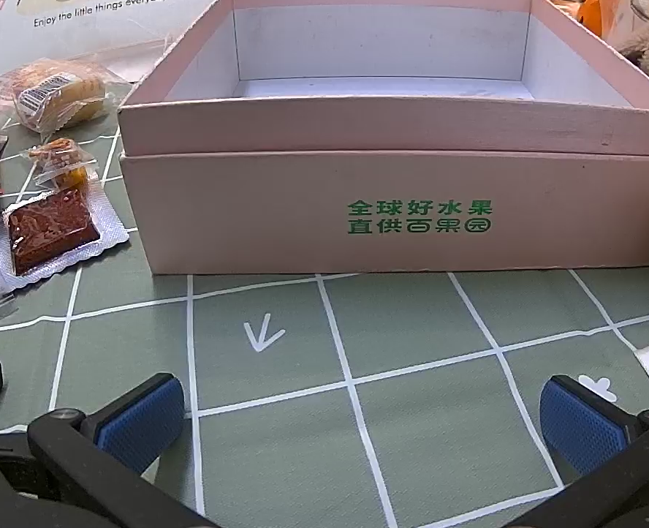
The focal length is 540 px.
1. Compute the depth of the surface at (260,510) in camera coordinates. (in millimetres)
Estimated at 131 millimetres.
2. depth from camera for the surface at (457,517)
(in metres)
Its depth is about 0.127 metres.
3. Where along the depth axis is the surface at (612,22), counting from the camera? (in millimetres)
Looks like 297 millimetres.
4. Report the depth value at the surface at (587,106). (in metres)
Maybe 0.159 metres.
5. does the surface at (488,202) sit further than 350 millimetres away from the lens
Nope
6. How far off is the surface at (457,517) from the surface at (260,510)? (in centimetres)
~5.1 centimetres
